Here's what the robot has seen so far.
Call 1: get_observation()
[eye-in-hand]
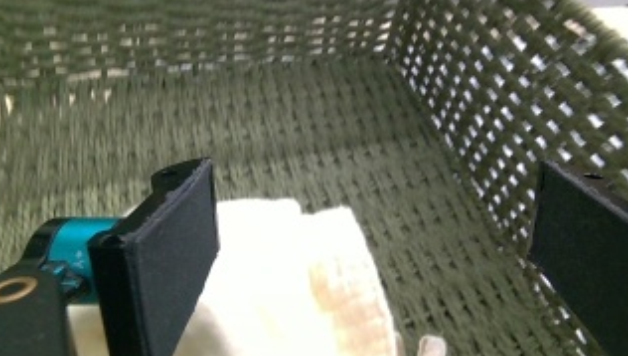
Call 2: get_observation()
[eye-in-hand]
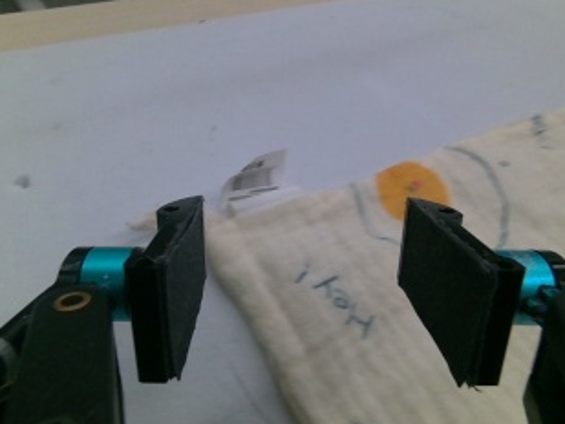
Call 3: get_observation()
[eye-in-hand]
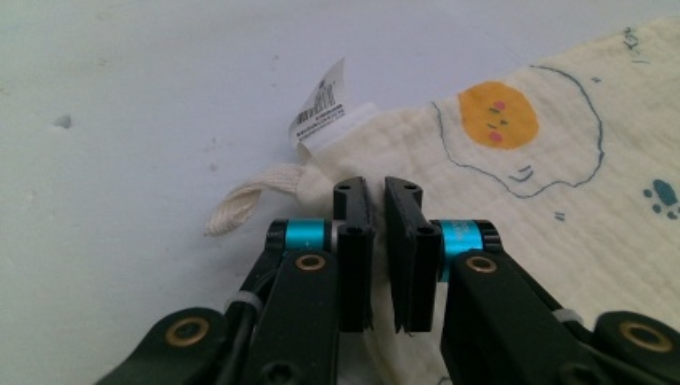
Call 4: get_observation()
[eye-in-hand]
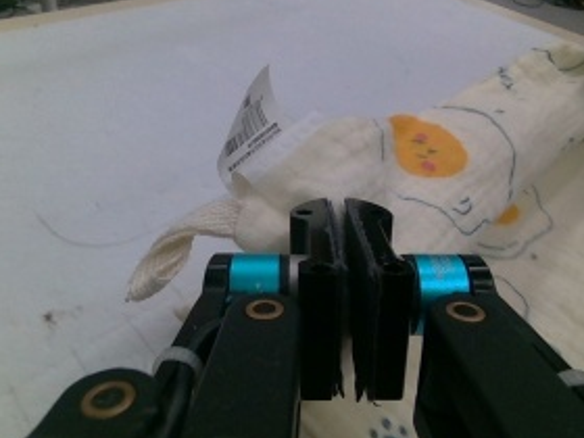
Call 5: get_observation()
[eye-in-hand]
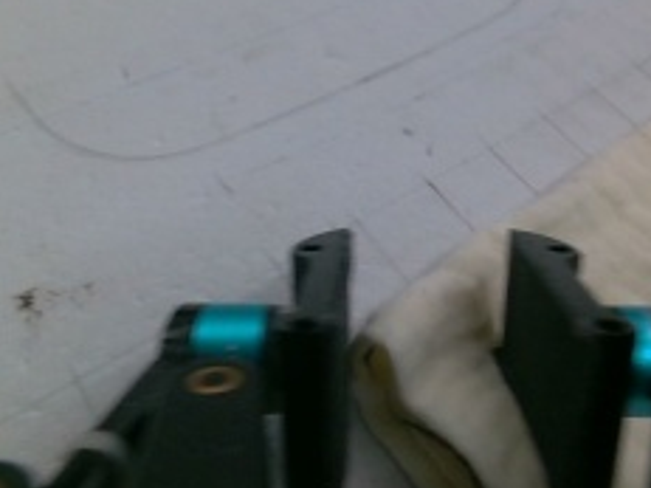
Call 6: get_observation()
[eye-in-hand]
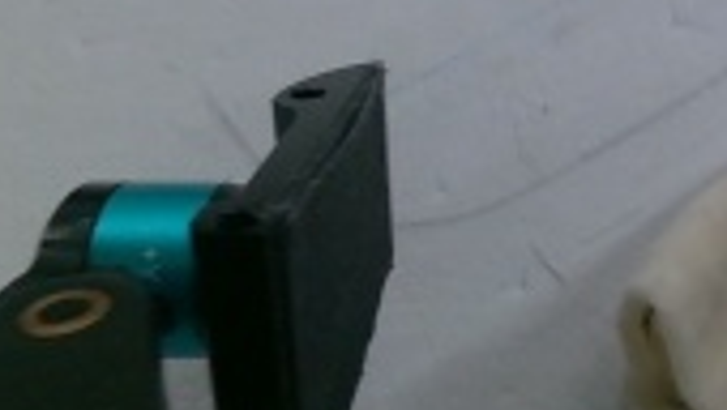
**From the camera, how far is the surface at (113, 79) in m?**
The depth is 0.142 m.

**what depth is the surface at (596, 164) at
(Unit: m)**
Around 0.130 m.

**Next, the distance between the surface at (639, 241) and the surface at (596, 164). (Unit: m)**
Estimated: 0.013 m.

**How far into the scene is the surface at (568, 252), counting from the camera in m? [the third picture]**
0.117 m or so.

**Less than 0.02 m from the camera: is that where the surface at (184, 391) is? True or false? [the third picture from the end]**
False.

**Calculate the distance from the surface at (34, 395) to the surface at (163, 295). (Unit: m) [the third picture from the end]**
Roughly 0.051 m in a straight line.

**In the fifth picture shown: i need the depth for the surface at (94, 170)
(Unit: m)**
Somewhere near 0.128 m.

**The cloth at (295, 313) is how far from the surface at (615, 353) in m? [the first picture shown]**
They're about 0.129 m apart.

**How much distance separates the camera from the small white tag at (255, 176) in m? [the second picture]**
The depth is 0.177 m.

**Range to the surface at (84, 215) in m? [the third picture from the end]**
I'd estimate 0.194 m.

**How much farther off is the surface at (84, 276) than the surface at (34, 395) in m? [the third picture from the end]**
Looks like 0.034 m.

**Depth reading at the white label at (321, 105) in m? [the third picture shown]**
I'd estimate 0.115 m.

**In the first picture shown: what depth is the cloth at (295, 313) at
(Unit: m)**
Roughly 0.184 m.

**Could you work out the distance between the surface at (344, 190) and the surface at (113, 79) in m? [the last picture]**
Just about 0.070 m.

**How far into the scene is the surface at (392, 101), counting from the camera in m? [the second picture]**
I'd estimate 0.228 m.

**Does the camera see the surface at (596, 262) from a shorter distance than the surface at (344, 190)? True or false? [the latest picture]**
False.

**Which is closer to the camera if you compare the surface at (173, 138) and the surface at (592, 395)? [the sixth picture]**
The surface at (592, 395) is closer to the camera.

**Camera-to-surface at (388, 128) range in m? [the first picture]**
Approximately 0.268 m.

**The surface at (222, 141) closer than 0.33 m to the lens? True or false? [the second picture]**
True.

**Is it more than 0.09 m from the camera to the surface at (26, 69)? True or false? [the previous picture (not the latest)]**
True.

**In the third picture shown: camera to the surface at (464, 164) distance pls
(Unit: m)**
Close to 0.133 m.

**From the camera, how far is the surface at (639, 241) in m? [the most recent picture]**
Roughly 0.124 m from the viewpoint.

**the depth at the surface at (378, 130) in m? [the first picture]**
Its depth is about 0.267 m.

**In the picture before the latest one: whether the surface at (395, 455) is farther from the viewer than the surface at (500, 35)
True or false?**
False.

